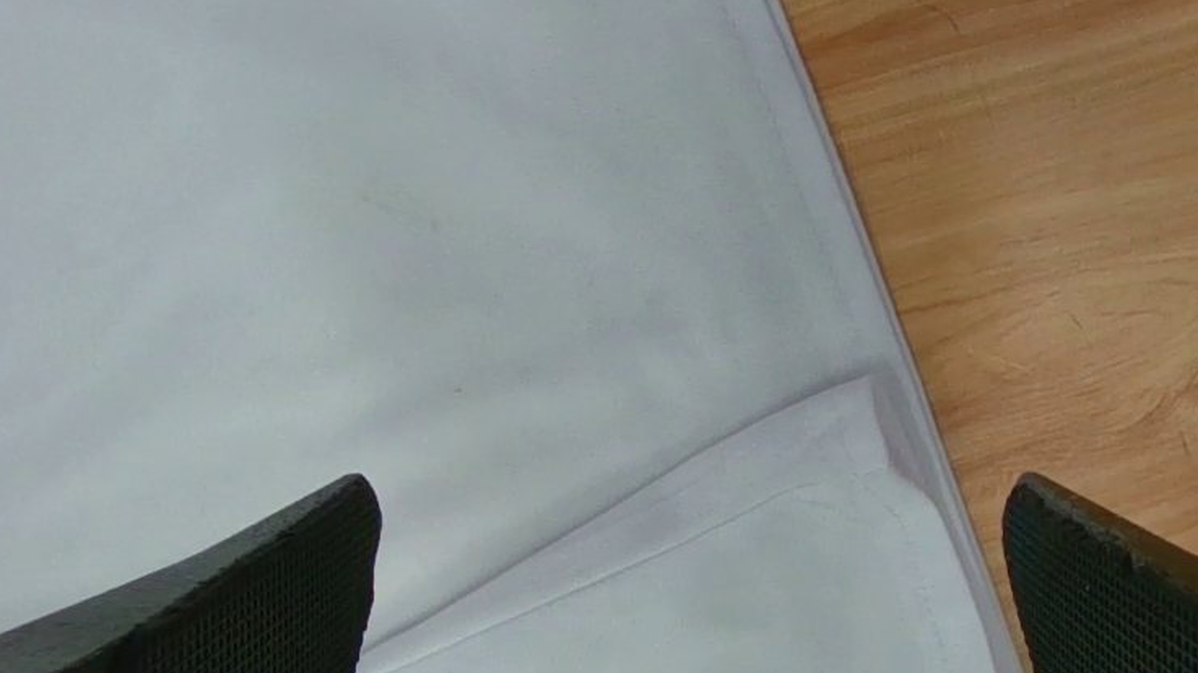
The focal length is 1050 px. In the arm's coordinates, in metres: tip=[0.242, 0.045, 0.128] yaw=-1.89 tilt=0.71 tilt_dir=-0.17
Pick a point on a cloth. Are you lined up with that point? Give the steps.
Cloth: at (254, 161)
Going straight down, the gripper lands at: (762, 350)
Offset right in the picture ≈ -0.132 m
Offset up in the picture ≈ 0.049 m
Picture right, in the arm's axes = (cos(yaw), sin(yaw)) = (cos(-1.89), sin(-1.89)) = (-0.314, -0.949)
Picture up, in the arm's axes = (-sin(yaw), cos(yaw)) = (0.949, -0.314)
Move = offset right * picture right + offset up * picture up = -0.132 * (-0.314, -0.949) + 0.049 * (0.949, -0.314) = (0.088, 0.110) m
New position = tip + move = (0.242, 0.045) + (0.088, 0.110) = (0.330, 0.155) m
Length of the move = sqrt(0.088^2 + 0.110^2) = 0.141 m
Lined up (within 0.02 m)? 0.141 >= 0.02, so no
